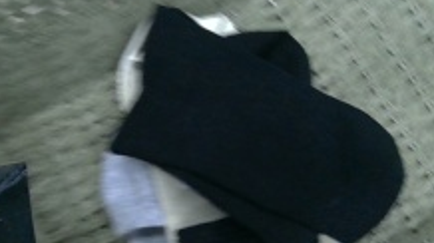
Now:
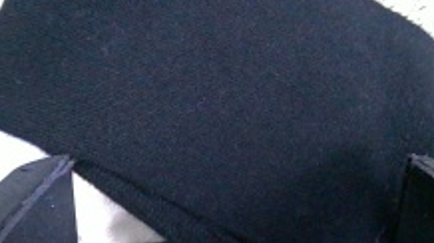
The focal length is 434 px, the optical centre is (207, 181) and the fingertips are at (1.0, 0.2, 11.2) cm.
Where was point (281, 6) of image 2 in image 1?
[278, 98]
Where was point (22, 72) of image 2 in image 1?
[147, 129]
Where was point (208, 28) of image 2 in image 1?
[239, 108]
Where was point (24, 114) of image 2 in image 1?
[148, 149]
